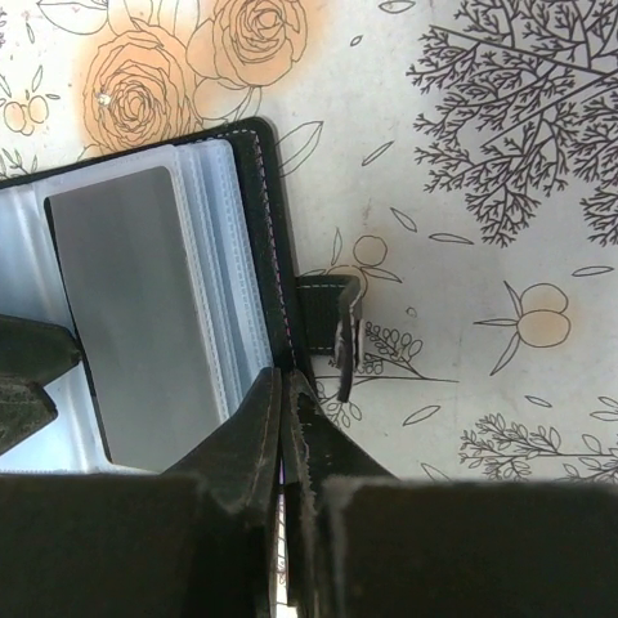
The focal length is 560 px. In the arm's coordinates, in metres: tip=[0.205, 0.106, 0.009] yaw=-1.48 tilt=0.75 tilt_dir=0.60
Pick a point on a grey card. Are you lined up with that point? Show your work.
Grey card: pixel (115, 224)
Spot straight below the gripper: (293, 376)
Gap right in the picture ≈ -0.047 m
Gap up in the picture ≈ 0.041 m
Picture right, in the arm's axes = (cos(yaw), sin(yaw)) = (cos(-1.48), sin(-1.48)) = (0.091, -0.996)
Picture up, in the arm's axes = (-sin(yaw), cos(yaw)) = (0.996, 0.091)
Move = gap right · picture right + gap up · picture up = -0.047 · (0.091, -0.996) + 0.041 · (0.996, 0.091) = (0.037, 0.051) m
New position = tip + move = (0.205, 0.106) + (0.037, 0.051) = (0.242, 0.157) m
Length of the move = √(0.037² + 0.051²) = 0.063 m
Lined up (within 0.02 m)? 0.063 ≥ 0.02, so no
